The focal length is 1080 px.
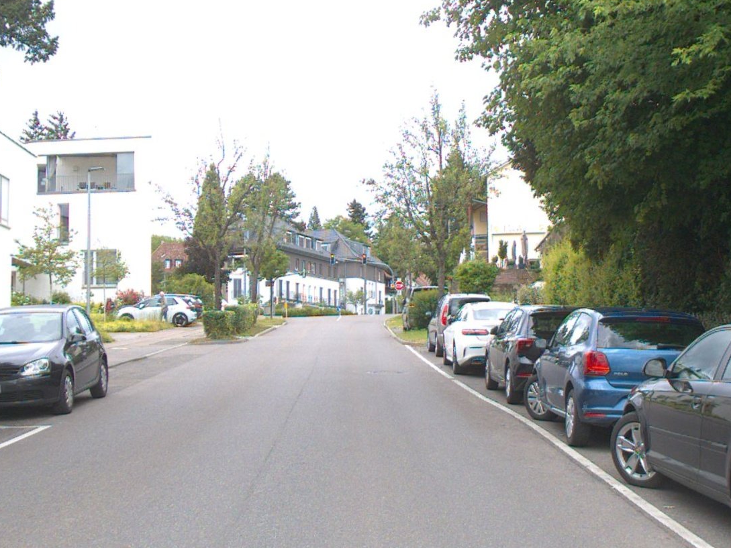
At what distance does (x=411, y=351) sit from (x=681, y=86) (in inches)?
616

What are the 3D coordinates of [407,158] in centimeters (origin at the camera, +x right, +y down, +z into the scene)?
(149, -395, 3892)

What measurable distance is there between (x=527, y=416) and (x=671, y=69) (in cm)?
476

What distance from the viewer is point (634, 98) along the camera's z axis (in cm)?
1540

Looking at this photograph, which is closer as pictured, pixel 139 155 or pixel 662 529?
pixel 662 529

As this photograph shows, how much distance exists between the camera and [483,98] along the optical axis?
19392 mm

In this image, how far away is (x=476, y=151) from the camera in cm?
3826

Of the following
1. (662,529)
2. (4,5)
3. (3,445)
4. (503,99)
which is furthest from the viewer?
(503,99)

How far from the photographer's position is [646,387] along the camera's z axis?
9.08m

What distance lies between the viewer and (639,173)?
52.8 feet

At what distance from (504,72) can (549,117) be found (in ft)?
6.55

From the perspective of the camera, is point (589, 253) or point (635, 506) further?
point (589, 253)

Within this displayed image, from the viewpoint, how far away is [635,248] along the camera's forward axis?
2222 centimetres

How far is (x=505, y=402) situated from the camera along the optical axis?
52.4 ft

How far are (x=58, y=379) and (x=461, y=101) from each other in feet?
87.8

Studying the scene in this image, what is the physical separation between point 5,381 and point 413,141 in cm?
2770

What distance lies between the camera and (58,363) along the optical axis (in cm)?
1473

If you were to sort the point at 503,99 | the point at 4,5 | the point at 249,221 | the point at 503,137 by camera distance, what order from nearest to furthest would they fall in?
the point at 4,5, the point at 503,99, the point at 503,137, the point at 249,221

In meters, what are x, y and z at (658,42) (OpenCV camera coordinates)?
(4.06, -3.05, 15.03)

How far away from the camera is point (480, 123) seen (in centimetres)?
2082

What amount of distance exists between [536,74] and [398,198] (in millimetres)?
24461

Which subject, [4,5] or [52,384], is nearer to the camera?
[4,5]

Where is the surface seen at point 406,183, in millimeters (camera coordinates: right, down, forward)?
(1507, -3189, 40160)
